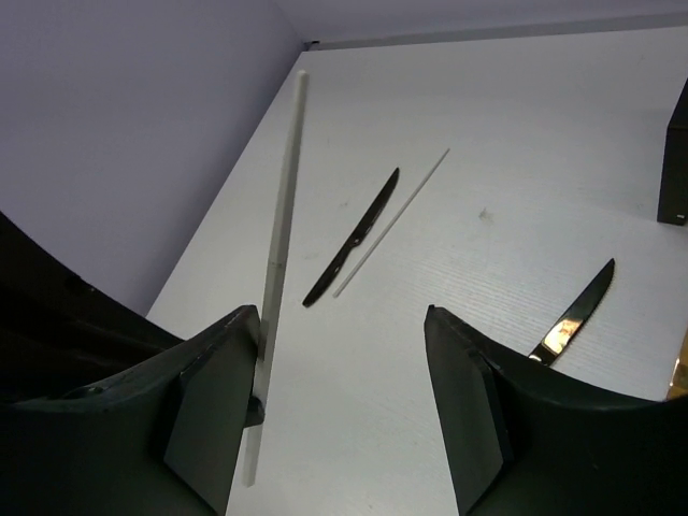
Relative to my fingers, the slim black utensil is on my right.
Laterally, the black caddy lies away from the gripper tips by 9.3 inches right.
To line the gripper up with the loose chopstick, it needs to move 2.5 inches right.
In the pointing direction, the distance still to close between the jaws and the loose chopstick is 11.6 inches.
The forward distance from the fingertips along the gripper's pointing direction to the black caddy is 6.5 inches.
